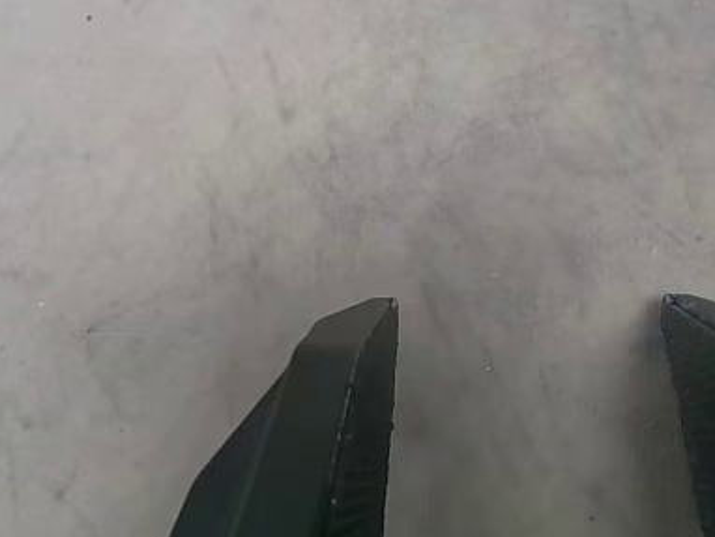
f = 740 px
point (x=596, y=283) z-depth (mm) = 102
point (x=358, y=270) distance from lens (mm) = 111
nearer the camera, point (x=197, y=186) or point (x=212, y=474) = point (x=212, y=474)
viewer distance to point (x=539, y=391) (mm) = 97
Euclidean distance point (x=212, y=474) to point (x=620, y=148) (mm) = 76
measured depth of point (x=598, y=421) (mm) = 93
